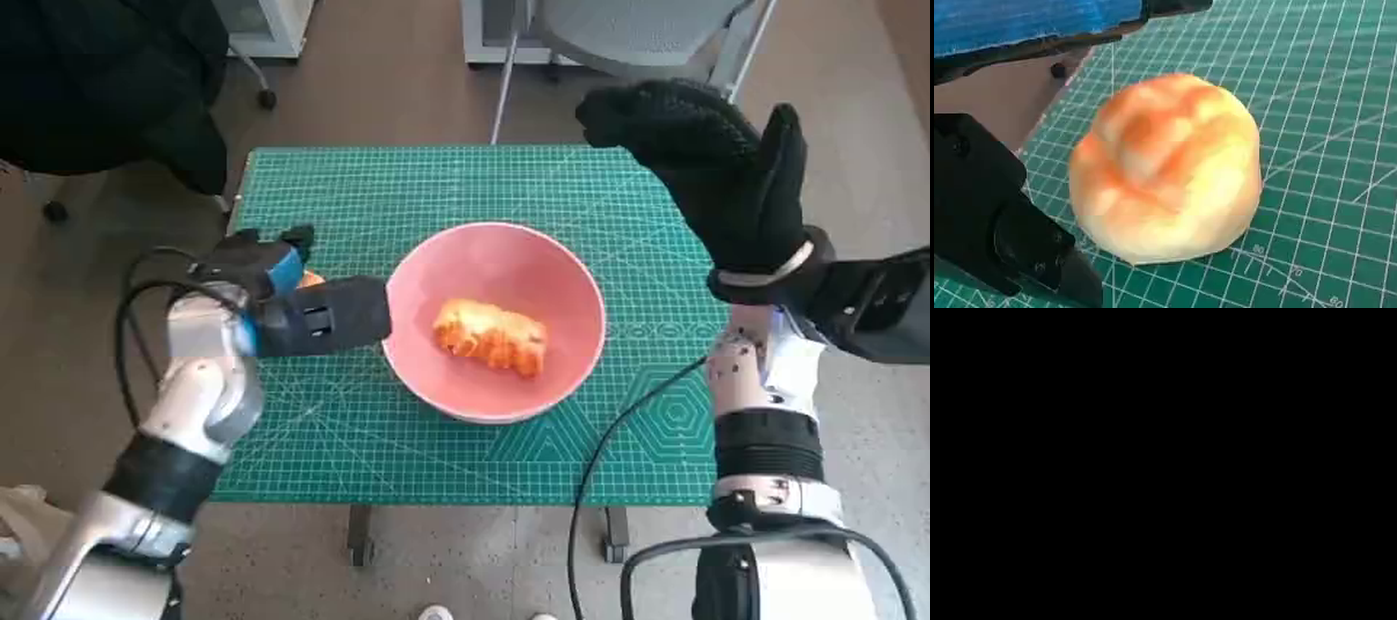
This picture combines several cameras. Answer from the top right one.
Q: Would the round orange bun @ 1164,167 go between two walls 0.06m apart? Format: JSON
A: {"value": false}
Q: What's the depth of the round orange bun @ 1164,167 in this frame? I need it in meters. Format: JSON
A: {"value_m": 0.159}
